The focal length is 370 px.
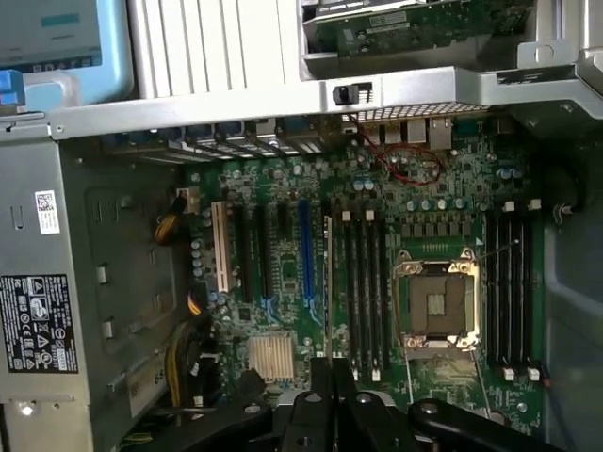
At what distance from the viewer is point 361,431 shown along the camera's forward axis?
8.9 centimetres

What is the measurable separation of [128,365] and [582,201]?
0.355m

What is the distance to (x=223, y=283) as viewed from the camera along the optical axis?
355 mm

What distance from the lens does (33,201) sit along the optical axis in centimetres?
22.3

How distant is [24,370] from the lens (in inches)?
9.27

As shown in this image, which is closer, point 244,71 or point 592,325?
point 592,325

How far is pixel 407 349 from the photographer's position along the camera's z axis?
0.341 metres

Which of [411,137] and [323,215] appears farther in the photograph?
[323,215]

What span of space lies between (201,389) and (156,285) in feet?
0.361

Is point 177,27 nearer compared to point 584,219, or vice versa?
point 584,219

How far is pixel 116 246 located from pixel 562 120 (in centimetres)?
30.3

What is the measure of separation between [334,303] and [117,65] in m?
0.303

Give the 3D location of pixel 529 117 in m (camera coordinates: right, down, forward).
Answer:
(0.154, -0.077, 0.248)

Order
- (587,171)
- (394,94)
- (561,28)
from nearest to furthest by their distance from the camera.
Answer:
(394,94), (587,171), (561,28)

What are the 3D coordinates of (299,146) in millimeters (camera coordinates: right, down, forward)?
(-1, -64, 281)

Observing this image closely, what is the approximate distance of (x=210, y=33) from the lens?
36.1cm

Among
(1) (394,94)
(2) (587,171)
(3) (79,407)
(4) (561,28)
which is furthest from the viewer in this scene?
(4) (561,28)

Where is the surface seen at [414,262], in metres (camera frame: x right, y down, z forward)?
(0.102, 0.029, 0.335)

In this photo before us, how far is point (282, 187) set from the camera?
351 millimetres

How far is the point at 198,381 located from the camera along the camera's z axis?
0.353 meters

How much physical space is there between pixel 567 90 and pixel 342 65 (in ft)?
0.648

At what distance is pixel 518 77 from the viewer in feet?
0.623

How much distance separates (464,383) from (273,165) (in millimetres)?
272
